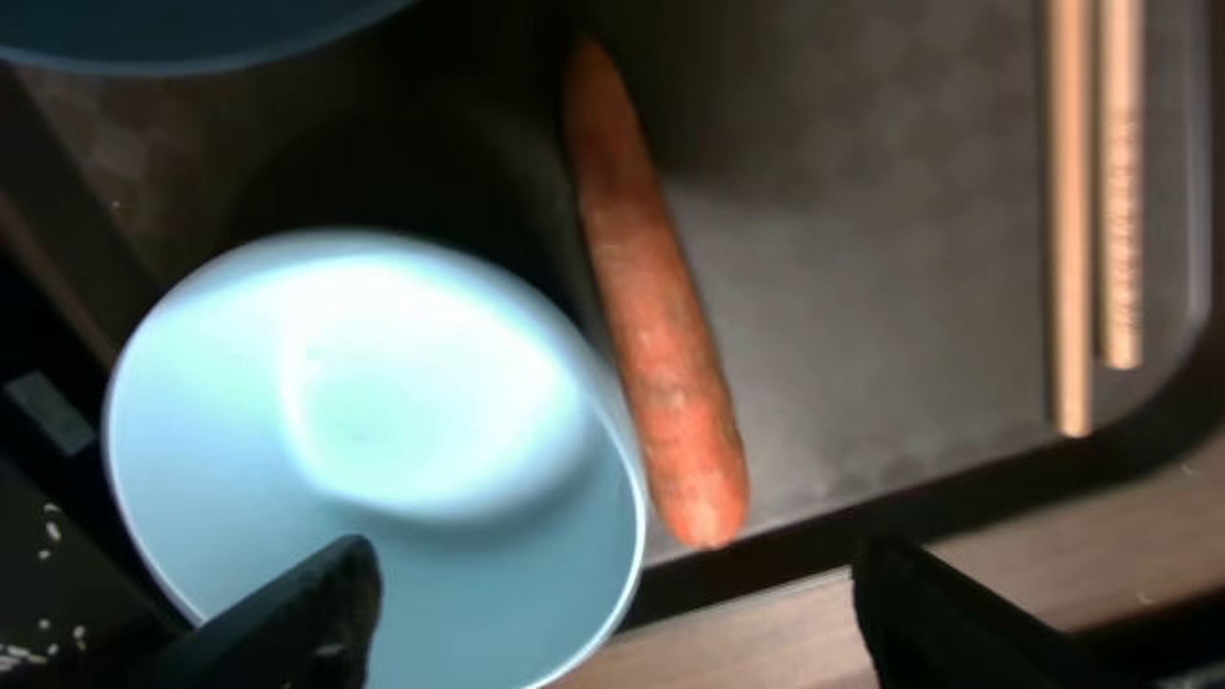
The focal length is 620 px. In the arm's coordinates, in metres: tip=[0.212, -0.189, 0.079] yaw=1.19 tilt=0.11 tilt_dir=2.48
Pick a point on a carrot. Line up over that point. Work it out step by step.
Carrot: pixel (678, 395)
Where the gripper would land: (604, 358)
Gap right in the picture ≈ 0.018 m
Gap up in the picture ≈ 0.002 m
Picture right, in the arm's axes = (cos(yaw), sin(yaw)) = (cos(1.19), sin(1.19)) = (0.372, 0.928)
Picture up, in the arm's axes = (-sin(yaw), cos(yaw)) = (-0.928, 0.372)
Move = gap right × picture right + gap up × picture up = 0.018 × (0.372, 0.928) + 0.002 × (-0.928, 0.372) = (0.005, 0.017) m
New position = tip + move = (0.212, -0.189) + (0.005, 0.017) = (0.217, -0.172) m
Distance to move = √(0.005² + 0.017²) = 0.018 m
Lined up to begin with (within 0.02 m)? 0.018 < 0.02, so yes
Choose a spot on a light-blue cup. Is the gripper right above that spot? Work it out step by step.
Light-blue cup: pixel (364, 391)
Where the gripper would land: (604, 358)
Gap right in the picture ≈ -0.066 m
Gap up in the picture ≈ -0.007 m
Picture right, in the arm's axes = (cos(yaw), sin(yaw)) = (cos(1.19), sin(1.19)) = (0.372, 0.928)
Picture up, in the arm's axes = (-sin(yaw), cos(yaw)) = (-0.928, 0.372)
Move = gap right × picture right + gap up × picture up = -0.066 × (0.372, 0.928) + (-0.007) × (-0.928, 0.372) = (-0.018, -0.064) m
New position = tip + move = (0.212, -0.189) + (-0.018, -0.064) = (0.194, -0.253) m
Distance to move = √((-0.018)² + (-0.064)²) = 0.066 m
Lined up (within 0.02 m)? 0.066 ≥ 0.02, so no
